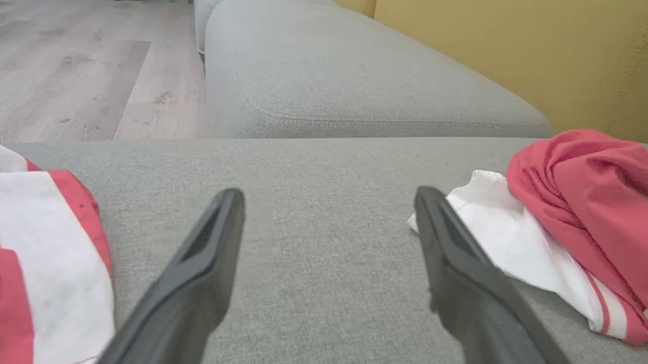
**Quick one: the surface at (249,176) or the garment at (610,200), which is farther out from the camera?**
The surface at (249,176).

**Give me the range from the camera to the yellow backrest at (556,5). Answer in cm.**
About 78.6 cm.

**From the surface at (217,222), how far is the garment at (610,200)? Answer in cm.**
About 24.9 cm.

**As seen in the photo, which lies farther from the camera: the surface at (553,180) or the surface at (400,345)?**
The surface at (553,180).

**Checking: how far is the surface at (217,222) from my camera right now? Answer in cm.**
About 9.4 cm.

